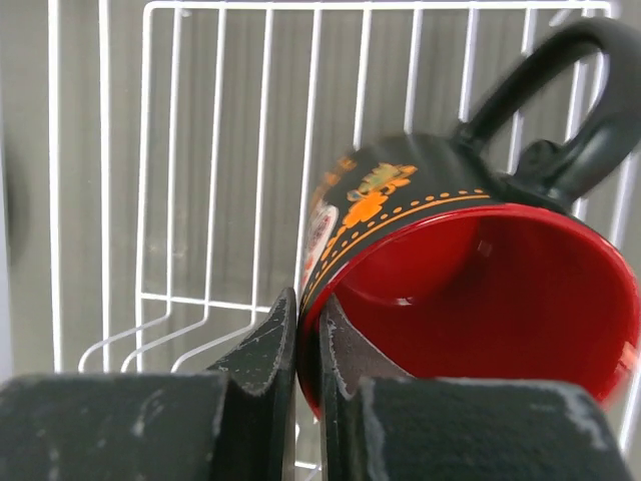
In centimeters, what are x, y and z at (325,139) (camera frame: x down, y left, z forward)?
(-6.8, -0.3, 25.6)

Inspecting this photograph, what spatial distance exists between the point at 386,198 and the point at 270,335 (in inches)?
2.13

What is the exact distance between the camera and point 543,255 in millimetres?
144

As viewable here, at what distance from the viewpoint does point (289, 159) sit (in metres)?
0.26

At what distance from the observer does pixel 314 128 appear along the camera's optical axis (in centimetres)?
25.6

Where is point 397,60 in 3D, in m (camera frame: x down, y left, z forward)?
(-0.114, -0.048, 0.243)

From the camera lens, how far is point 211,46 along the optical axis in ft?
0.85

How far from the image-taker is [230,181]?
26.9cm

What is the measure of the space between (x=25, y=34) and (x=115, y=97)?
0.263 feet

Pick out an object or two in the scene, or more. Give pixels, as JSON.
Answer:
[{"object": "rack wires", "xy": [146, 150]}]

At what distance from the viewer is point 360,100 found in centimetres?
25.0

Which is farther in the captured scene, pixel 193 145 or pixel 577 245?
pixel 193 145

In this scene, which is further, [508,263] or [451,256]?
[451,256]

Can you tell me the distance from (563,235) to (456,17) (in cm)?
17.5

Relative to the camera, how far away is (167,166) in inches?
10.88

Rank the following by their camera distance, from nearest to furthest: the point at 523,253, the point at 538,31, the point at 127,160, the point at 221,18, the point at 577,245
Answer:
the point at 577,245 < the point at 523,253 < the point at 538,31 < the point at 221,18 < the point at 127,160

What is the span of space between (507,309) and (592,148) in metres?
0.08

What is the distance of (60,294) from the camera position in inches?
11.98
